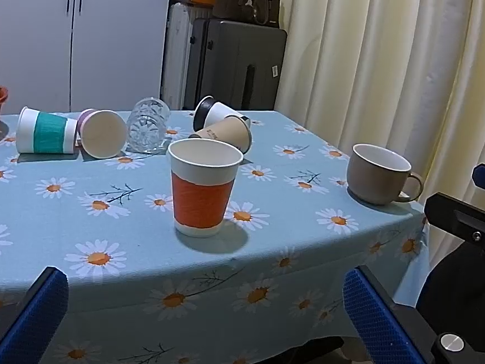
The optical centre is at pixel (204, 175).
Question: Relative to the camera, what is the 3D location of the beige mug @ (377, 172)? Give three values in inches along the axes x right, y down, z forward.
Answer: (9.7, -0.1, 17.9)

